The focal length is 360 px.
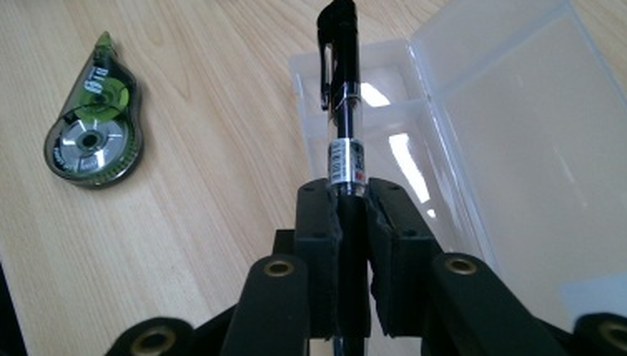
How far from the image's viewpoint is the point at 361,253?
93 mm

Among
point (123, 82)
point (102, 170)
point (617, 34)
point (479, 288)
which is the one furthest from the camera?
point (617, 34)

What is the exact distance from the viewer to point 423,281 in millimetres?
76

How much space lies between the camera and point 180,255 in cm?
18.8

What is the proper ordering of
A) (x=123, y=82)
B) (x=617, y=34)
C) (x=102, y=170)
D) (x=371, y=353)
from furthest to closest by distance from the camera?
(x=617, y=34), (x=123, y=82), (x=102, y=170), (x=371, y=353)

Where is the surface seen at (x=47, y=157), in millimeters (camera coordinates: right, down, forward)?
(-141, -11, 192)

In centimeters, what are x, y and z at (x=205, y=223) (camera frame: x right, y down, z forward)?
(-5.8, 2.4, 19.4)

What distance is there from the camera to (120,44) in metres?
0.238

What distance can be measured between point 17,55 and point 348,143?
250mm

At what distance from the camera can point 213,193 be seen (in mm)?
200

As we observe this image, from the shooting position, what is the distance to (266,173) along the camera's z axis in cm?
20.3

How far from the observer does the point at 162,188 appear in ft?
0.661

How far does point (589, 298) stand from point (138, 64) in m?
0.287

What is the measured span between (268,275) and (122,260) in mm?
151

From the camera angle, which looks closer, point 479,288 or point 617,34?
point 479,288

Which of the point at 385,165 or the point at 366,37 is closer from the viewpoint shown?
the point at 385,165

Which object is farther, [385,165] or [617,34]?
[617,34]

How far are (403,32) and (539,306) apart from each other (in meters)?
0.179

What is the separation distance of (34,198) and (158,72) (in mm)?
101

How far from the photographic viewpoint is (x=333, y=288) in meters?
0.078

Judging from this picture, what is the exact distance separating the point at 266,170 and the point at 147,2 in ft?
0.505

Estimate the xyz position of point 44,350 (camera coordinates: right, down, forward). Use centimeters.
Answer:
(-12.9, 8.2, 17.3)

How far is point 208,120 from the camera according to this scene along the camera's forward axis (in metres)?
0.216
